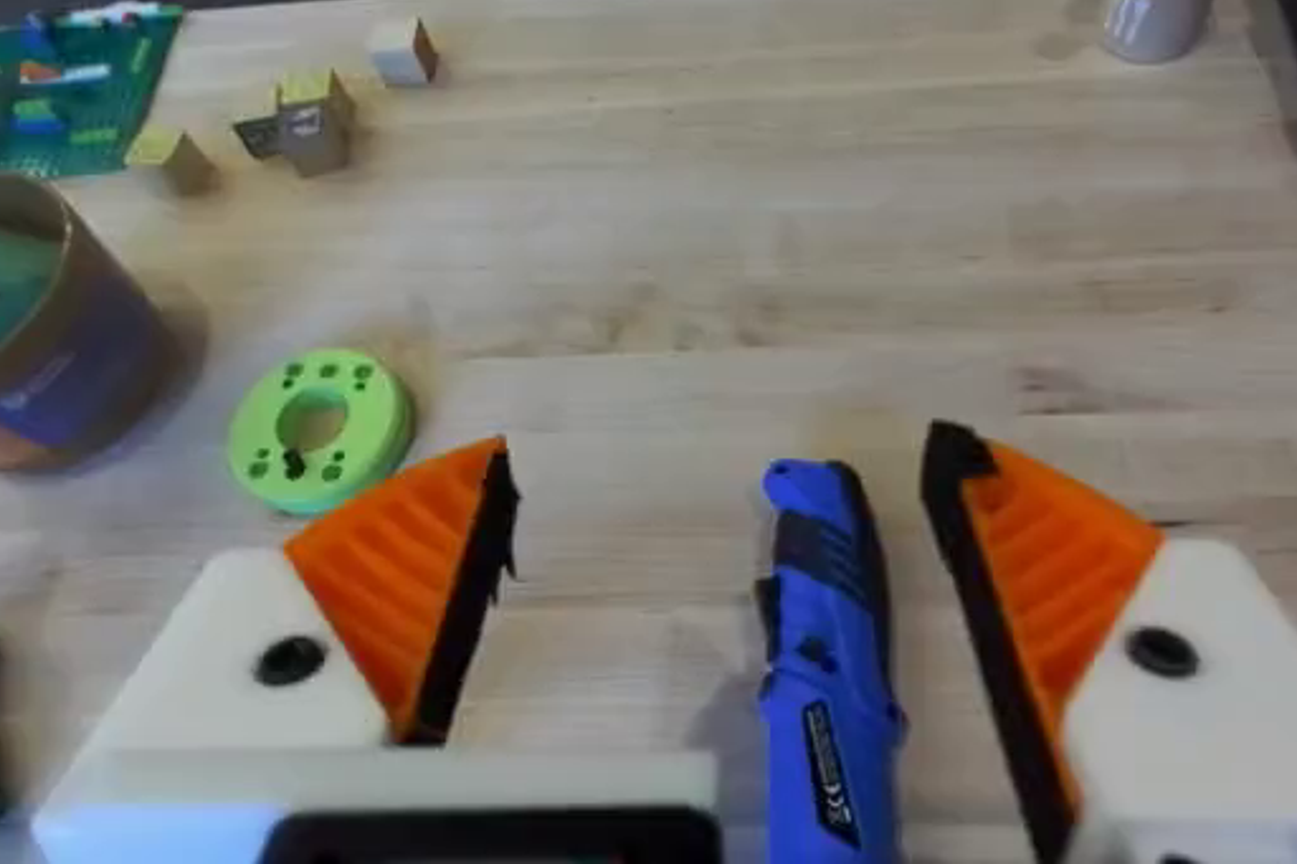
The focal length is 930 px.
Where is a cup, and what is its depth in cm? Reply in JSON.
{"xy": [1151, 6], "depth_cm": 53.0}
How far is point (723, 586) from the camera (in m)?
0.426
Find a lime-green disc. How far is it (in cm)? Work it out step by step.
Position in the image: (315, 426)
Opposite edges: (237, 475), (402, 381)
Span in the image = √((402 - 237)² + (475 - 381)²) = 190 px
Actual span ≈ 9.2 cm
Depth = focal length · actual span / span in the image = 930 · 9.2 / 190 = 45.0 cm
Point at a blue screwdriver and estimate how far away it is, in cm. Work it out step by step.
Position in the image: (822, 637)
Opposite edges: (768, 661), (887, 661)
Span in the image = 887 - 768 = 119 px
Actual span ≈ 4.8 cm
Depth = focal length · actual span / span in the image = 930 · 4.8 / 119 = 37.5 cm
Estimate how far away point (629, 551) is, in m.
0.439
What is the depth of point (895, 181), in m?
0.533
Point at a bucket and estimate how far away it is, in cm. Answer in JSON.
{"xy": [31, 361], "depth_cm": 42.4}
